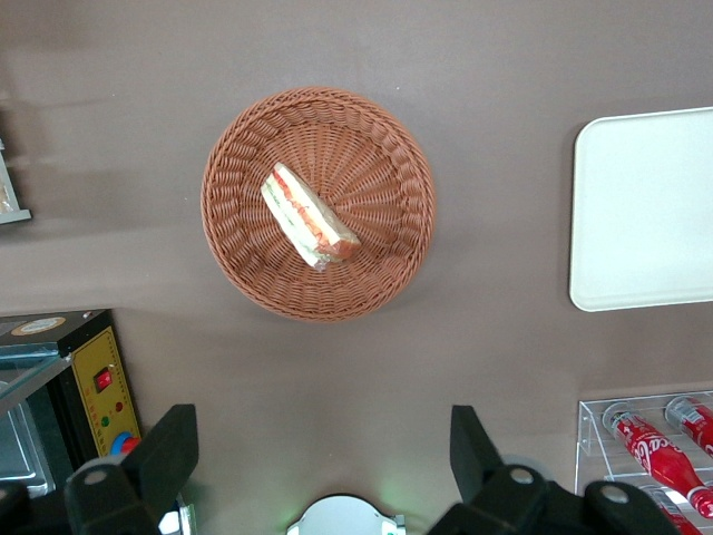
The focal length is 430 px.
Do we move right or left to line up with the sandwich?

Left

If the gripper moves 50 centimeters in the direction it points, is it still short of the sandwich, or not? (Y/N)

N

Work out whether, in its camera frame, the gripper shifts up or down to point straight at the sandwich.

Up

